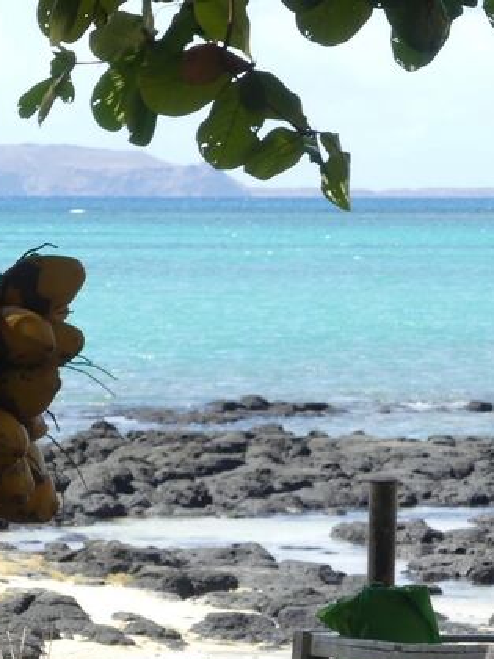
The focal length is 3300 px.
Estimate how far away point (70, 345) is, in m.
7.654
